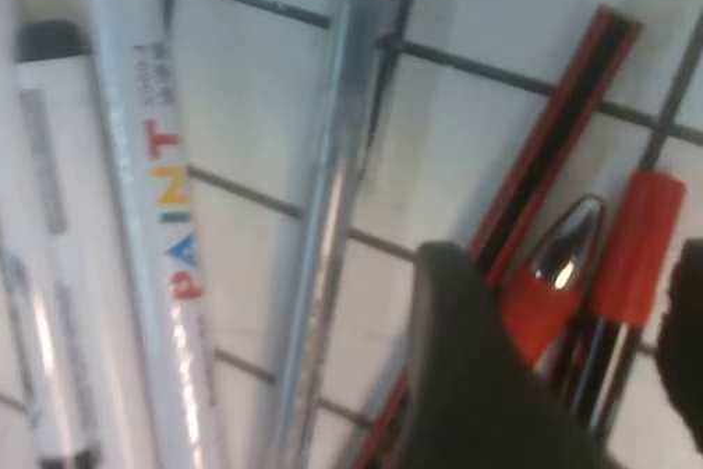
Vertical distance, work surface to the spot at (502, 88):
0 cm.
